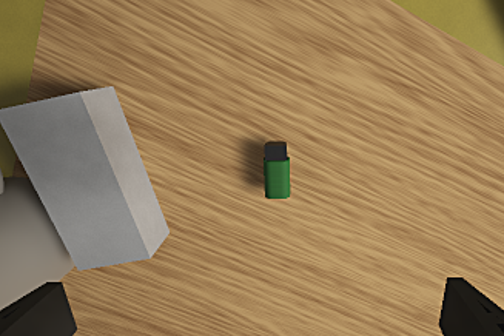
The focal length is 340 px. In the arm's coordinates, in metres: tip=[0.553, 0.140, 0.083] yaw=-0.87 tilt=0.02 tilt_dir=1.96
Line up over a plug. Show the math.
Plug: pixel (276, 170)
Going straight down, the gripper lands at: (282, 171)
Offset right in the image ≈ -0.003 m
Offset up in the image ≈ 0.001 m
Image right, in the arm's axes = (cos(yaw), sin(yaw)) = (cos(-0.87), sin(-0.87)) = (0.645, -0.764)
Image up, in the arm's axes = (-sin(yaw), cos(yaw)) = (0.764, 0.645)
Move = offset right × image right + offset up × image up = -0.003 × (0.645, -0.764) + 0.001 × (0.764, 0.645) = (-0.001, 0.003) m
New position = tip + move = (0.553, 0.140) + (-0.001, 0.003) = (0.552, 0.143) m
Length of the move = √((-0.001)² + 0.003²) = 0.003 m
Lined up before moving (within 0.02 m)? 0.003 < 0.02, so yes
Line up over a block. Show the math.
Block: pixel (88, 176)
Going straight down, the gripper lands at: (282, 171)
Offset right in the image ≈ -0.100 m
Offset up in the image ≈ 0.005 m
Image right, in the arm's axes = (cos(yaw), sin(yaw)) = (cos(-0.87), sin(-0.87)) = (0.645, -0.764)
Image up, in the arm's axes = (-sin(yaw), cos(yaw)) = (0.764, 0.645)
Move = offset right × image right + offset up × image up = -0.100 × (0.645, -0.764) + 0.005 × (0.764, 0.645) = (-0.061, 0.080) m
New position = tip + move = (0.553, 0.140) + (-0.061, 0.080) = (0.492, 0.220) m
Length of the move = √((-0.061)² + 0.080²) = 0.101 m
Lined up before moving (within 0.02 m)? 0.101 ≥ 0.02, so no
